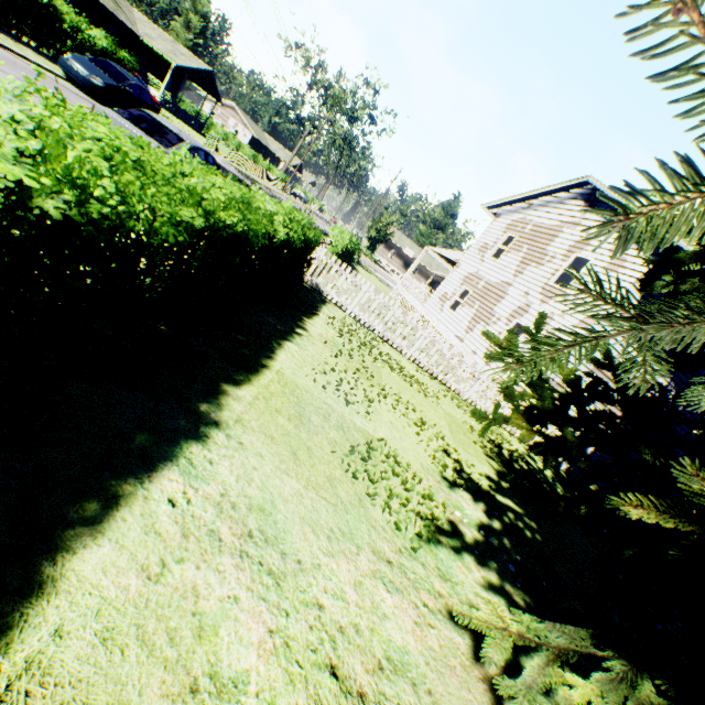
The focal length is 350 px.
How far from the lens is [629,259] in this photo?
1281 centimetres

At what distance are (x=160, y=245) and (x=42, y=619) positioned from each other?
247 cm

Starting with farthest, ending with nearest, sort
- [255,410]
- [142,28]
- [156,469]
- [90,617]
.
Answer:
1. [142,28]
2. [255,410]
3. [156,469]
4. [90,617]

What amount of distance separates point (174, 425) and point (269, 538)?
4.32 feet

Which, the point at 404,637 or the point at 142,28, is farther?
the point at 142,28

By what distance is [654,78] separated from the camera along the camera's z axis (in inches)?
41.1

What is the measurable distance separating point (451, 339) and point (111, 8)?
145 feet

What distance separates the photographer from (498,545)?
522 cm

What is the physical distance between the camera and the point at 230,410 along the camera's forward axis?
391cm

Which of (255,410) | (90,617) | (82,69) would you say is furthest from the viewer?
(82,69)

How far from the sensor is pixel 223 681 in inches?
77.0

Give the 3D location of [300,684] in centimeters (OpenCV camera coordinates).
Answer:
(-32, 205, 217)

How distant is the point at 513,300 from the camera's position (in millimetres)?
16484

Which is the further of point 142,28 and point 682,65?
point 142,28

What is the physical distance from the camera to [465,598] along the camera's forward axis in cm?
379

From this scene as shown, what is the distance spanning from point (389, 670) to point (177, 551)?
1.78 metres

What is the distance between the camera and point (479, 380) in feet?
39.2

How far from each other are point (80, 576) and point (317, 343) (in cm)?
586

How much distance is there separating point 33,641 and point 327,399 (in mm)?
4194

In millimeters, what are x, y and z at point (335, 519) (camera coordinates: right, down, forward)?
(-172, 1676, 3541)

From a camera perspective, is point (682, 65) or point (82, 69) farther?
point (82, 69)

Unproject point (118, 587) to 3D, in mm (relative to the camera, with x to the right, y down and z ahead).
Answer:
(-1331, 1337, 2004)

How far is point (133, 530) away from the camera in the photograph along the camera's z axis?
230cm
